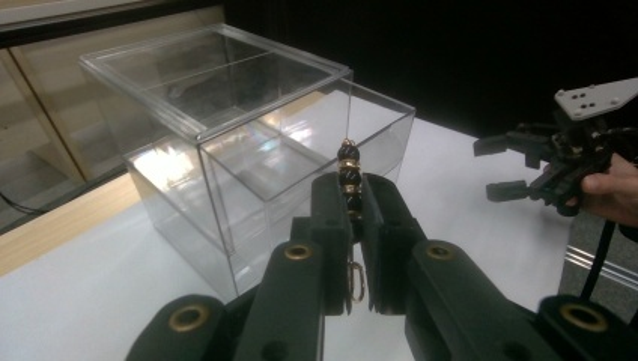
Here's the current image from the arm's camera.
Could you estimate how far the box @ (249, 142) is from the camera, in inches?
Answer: About 9.8 inches.
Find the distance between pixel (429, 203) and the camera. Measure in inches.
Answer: About 18.6 inches.
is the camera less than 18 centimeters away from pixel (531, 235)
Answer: No.
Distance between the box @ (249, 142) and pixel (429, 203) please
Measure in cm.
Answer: I'd say 31.7 centimeters.
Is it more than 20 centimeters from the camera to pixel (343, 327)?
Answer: Yes.
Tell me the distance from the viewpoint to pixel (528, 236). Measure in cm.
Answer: 43.3 centimeters.
